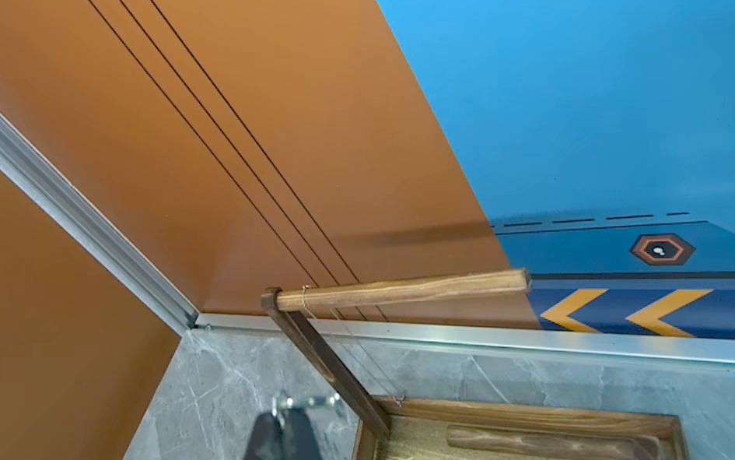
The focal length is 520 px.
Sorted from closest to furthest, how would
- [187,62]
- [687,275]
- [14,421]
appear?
[187,62], [687,275], [14,421]

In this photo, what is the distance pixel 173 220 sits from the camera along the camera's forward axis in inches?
29.74

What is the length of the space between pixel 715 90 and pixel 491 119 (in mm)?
149

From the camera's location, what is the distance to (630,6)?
0.362 meters

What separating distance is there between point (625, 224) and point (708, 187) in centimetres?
7.2

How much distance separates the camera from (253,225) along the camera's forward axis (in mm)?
700

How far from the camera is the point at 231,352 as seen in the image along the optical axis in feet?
2.814

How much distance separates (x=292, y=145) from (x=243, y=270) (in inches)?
12.23

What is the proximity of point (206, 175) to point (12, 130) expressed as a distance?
32.6cm

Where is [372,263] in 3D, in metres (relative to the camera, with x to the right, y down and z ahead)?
(0.001, 0.035, 0.689)

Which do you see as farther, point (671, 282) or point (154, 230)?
point (154, 230)

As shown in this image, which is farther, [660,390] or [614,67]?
[660,390]

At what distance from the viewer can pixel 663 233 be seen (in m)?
0.515

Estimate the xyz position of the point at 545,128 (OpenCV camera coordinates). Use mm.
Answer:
(143, -82, 457)

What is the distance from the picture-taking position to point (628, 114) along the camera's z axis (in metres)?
0.428

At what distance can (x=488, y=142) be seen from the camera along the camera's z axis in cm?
48.3

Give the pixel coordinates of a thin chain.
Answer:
(310, 403)

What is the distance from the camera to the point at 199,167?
0.635 metres
